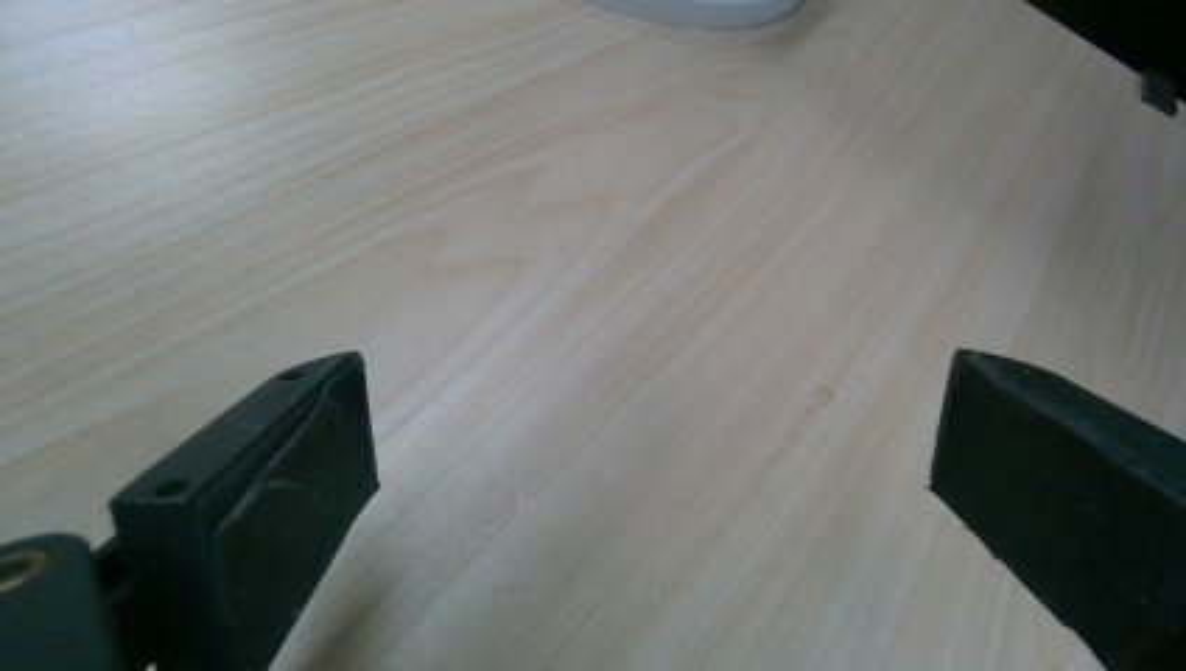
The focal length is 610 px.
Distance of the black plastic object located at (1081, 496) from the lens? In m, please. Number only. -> 0.077
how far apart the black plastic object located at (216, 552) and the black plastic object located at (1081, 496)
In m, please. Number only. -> 0.105
